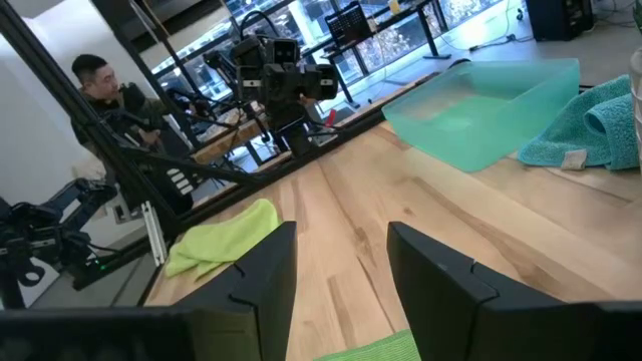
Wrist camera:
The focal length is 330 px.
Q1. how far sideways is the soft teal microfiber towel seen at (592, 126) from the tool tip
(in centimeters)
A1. 28.2 cm right

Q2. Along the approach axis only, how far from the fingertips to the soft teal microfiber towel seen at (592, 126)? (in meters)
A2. 0.250 m

